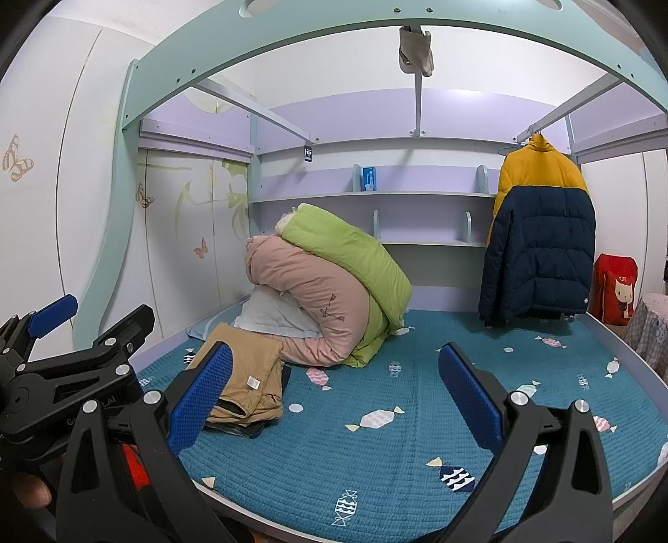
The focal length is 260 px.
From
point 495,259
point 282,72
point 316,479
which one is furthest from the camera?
point 282,72

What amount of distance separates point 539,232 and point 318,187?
42.88 inches

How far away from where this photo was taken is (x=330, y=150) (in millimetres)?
1279

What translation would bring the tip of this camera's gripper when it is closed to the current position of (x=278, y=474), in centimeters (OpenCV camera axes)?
(-12.3, 40.3, 29.9)

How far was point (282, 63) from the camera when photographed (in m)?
1.22

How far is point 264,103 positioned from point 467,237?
1.41 meters

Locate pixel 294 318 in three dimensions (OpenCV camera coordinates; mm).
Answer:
(-138, 158, 902)

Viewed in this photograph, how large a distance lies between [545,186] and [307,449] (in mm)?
1191

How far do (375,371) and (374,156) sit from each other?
1.02 metres

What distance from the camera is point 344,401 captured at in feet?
2.27

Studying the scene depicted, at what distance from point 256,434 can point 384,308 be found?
608 mm

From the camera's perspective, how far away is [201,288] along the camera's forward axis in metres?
1.08

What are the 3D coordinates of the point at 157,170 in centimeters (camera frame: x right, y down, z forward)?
(-69.6, -40.8, 77.9)

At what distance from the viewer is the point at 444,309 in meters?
1.27

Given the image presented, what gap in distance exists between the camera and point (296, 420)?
0.61m

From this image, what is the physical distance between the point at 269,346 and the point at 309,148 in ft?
3.33

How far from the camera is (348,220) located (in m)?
1.28

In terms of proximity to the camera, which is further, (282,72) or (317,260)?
(282,72)

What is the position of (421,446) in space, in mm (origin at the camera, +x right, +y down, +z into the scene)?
(210, 414, 488)

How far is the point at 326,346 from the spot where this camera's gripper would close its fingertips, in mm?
728

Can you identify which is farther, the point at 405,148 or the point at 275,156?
the point at 275,156

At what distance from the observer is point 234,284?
4.316 ft

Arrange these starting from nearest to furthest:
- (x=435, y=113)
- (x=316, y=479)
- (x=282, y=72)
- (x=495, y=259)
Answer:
(x=316, y=479)
(x=495, y=259)
(x=435, y=113)
(x=282, y=72)

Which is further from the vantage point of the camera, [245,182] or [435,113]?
[245,182]

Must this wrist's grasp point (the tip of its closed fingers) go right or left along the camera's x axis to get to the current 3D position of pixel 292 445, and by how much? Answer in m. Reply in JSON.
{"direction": "left", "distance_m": 0.101}

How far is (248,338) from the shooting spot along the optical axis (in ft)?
2.22

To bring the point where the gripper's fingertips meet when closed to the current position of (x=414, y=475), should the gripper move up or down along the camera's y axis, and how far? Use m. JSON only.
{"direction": "down", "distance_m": 0.399}
